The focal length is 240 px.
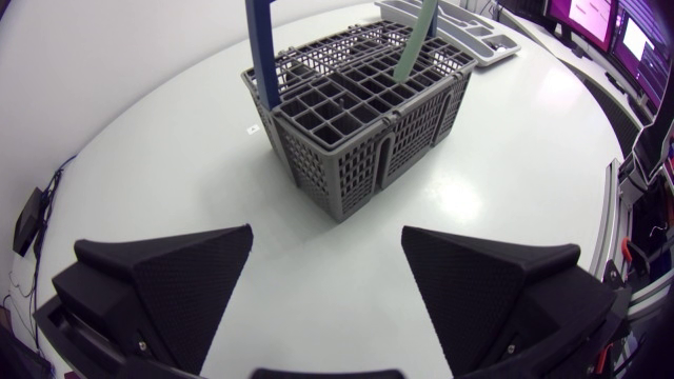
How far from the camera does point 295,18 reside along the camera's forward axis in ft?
2.031

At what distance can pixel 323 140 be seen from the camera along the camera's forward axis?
0.482 ft

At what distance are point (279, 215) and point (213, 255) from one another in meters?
0.180

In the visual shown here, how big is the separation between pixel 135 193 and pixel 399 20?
2.280 ft

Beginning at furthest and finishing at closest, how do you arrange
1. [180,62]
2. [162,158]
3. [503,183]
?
1. [180,62]
2. [162,158]
3. [503,183]

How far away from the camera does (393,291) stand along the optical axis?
7.84 inches

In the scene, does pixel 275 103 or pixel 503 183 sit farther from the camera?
pixel 503 183

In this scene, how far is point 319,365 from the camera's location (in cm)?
16.3

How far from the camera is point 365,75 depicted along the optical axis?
0.191 meters

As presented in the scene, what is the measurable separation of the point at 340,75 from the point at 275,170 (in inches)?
5.83

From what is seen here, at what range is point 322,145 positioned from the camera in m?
0.148

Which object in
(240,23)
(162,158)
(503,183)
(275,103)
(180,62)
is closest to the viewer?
(275,103)

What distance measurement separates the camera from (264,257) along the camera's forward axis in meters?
0.229

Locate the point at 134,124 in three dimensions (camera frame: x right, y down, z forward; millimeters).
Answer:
(-437, -107, 404)

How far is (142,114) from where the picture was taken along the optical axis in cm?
42.1

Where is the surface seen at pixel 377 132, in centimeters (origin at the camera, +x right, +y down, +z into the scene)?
(3.6, -2.8, 16.7)

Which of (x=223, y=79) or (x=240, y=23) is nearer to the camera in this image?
(x=223, y=79)

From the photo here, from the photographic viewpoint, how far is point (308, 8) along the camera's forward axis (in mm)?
618

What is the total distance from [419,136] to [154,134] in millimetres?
452

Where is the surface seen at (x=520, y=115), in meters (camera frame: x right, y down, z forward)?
(0.353, -0.103, 0.321)

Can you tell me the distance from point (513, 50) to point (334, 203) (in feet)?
2.074

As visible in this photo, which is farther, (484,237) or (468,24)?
(468,24)

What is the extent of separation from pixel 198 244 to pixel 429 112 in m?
0.210
